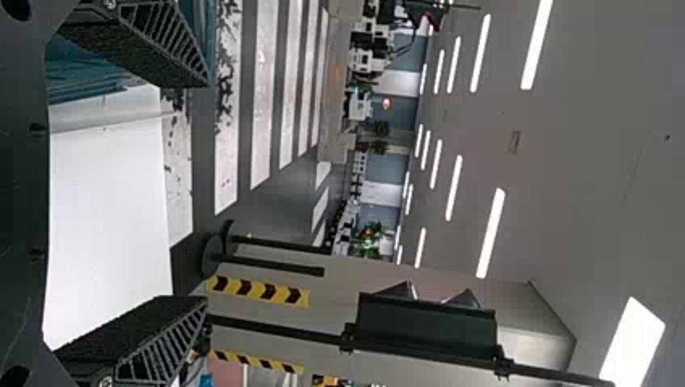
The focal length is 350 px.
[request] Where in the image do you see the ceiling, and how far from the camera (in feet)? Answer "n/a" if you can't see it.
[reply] (x=582, y=121), 8.8 ft
